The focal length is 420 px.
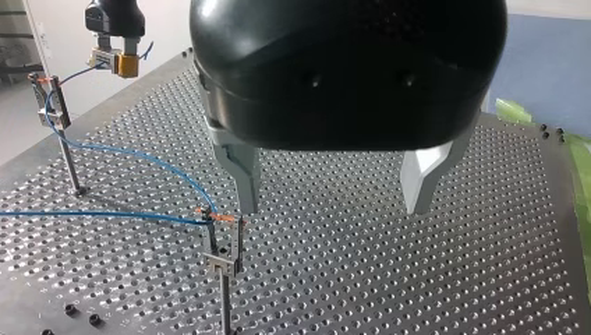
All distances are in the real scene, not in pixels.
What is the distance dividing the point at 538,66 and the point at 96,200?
86.0 cm

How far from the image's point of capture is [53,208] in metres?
0.549

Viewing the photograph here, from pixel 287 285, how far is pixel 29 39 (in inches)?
88.29

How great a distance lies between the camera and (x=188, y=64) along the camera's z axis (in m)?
0.927

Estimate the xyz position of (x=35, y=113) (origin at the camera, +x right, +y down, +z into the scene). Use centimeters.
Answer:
(-123.3, -29.5, 199.3)

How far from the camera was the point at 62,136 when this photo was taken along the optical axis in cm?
52.4

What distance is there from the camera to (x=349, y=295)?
479 mm

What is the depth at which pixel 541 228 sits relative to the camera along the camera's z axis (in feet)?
1.968

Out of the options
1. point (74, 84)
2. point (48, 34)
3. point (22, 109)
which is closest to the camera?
point (48, 34)

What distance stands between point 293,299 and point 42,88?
370 mm

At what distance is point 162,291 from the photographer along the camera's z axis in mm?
463

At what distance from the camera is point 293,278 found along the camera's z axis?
49.1 centimetres

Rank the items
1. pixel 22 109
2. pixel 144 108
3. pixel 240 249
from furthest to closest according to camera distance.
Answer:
1. pixel 22 109
2. pixel 144 108
3. pixel 240 249

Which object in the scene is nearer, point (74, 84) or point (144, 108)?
point (144, 108)

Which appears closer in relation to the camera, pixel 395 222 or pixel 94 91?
pixel 395 222

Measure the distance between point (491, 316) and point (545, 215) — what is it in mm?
232

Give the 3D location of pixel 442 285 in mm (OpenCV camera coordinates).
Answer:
(170, 128, 503)

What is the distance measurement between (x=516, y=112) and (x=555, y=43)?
0.147m

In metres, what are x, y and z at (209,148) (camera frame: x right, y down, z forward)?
(-0.144, -0.045, 0.686)

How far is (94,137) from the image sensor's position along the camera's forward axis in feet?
2.234

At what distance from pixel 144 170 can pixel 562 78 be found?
2.707ft

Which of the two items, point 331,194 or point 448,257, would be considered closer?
point 448,257

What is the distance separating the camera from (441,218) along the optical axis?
0.598m
